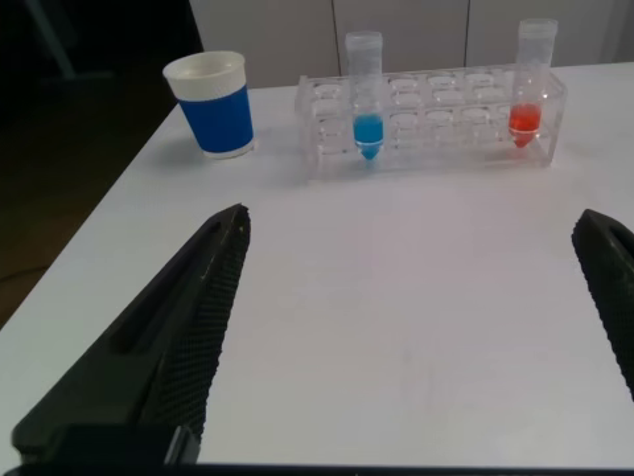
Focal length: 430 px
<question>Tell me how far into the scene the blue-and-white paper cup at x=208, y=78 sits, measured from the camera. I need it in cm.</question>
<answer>Somewhere near 39.4 cm.</answer>
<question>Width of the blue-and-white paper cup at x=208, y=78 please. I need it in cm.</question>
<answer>Looks like 6.2 cm.</answer>
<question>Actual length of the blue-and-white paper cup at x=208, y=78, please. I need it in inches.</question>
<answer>Maybe 4.2 in.</answer>
